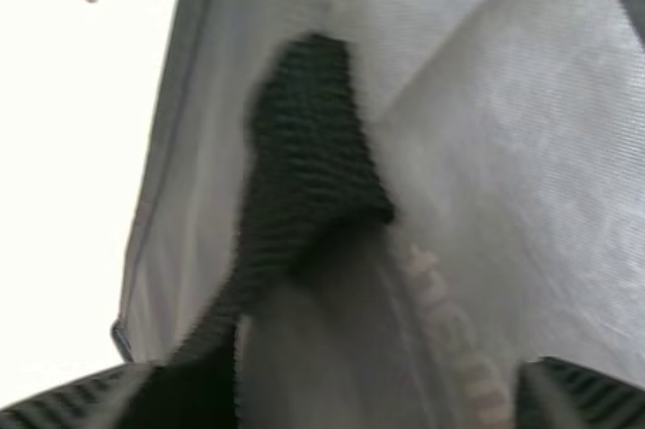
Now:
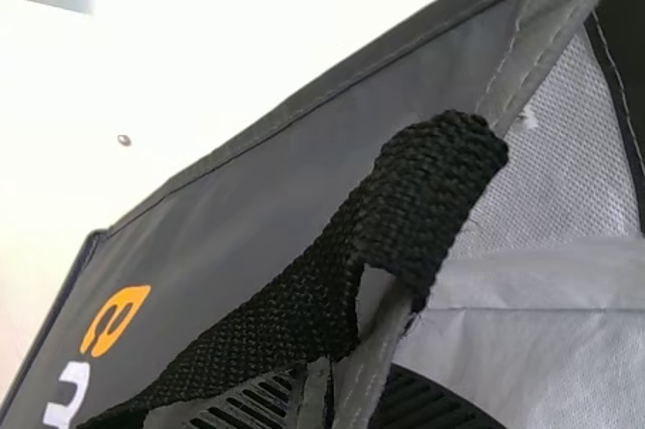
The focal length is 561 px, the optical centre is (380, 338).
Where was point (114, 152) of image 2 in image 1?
[76, 13]
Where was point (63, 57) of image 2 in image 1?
out of view
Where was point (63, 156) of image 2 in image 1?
[7, 24]
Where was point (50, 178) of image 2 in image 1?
out of view
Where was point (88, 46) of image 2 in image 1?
out of view
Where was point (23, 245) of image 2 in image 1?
out of view
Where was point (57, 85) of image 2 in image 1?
out of view
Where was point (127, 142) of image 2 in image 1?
out of view
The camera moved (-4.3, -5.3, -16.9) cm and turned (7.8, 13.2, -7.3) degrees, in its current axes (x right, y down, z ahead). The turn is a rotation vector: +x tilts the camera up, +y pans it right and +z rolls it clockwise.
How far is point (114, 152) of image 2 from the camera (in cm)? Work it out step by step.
Same point in image 1: (76, 13)
Lens distortion: small
With the camera's turn undone = (76, 13) rotated by (-7.8, -13.2, 7.3) degrees = (-38, 21)
Parallax in x = -38 - 114 = -152 px
Pixels from centre = -38 - 380 = -418 px
Depth = (focal length * move right - pixels from centre * move ahead) / parallax = (561 * (-4.3) - (-418) * (-16.9)) / (-152) = (-2412.3 - 7064.2) / (-152) = -9476.5 / (-152) = 62.3 cm
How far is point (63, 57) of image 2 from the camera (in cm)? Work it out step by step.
Same point in image 1: out of view, so can't triangulate
Estimated depth: about 61.9 cm
